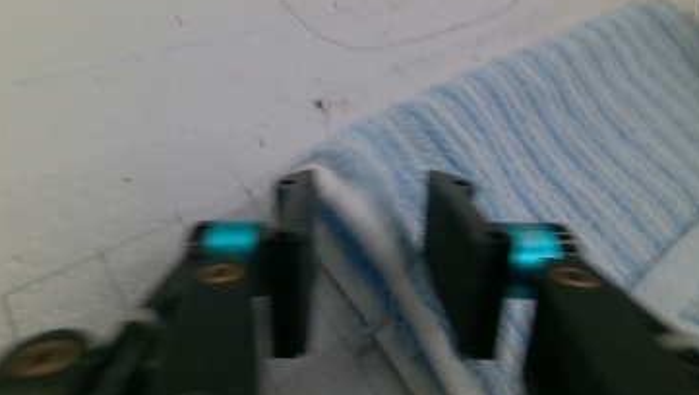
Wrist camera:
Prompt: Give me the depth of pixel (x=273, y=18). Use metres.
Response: The camera sees pixel (x=273, y=18) at a depth of 0.155 m.

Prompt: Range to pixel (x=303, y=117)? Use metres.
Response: The distance between the lens and pixel (x=303, y=117) is 0.136 m.

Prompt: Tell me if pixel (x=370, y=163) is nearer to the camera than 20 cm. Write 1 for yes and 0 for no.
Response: 1

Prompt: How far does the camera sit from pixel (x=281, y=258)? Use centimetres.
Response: In camera coordinates, pixel (x=281, y=258) has a depth of 7.2 cm.

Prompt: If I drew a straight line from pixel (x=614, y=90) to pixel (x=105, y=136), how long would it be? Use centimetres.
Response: Straight-line distance, pixel (x=614, y=90) to pixel (x=105, y=136): 21.7 cm.

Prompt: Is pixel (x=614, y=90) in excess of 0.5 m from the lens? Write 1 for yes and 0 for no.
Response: 0

